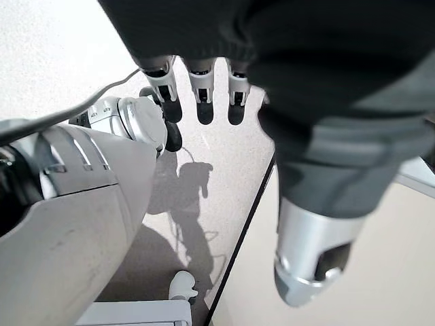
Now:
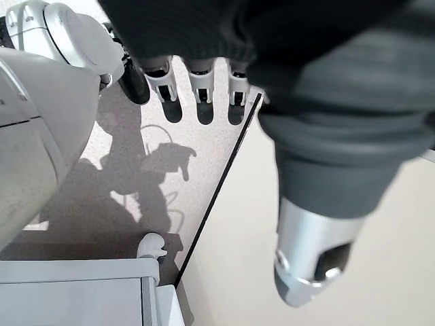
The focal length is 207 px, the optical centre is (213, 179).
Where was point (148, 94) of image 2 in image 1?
[180, 142]
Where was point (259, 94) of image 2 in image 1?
hidden
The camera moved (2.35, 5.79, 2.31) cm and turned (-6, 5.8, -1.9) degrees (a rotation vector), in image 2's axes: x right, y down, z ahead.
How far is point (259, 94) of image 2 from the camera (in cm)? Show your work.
Match in image 1: hidden, so can't triangulate
Estimated depth ~ 72.3 cm
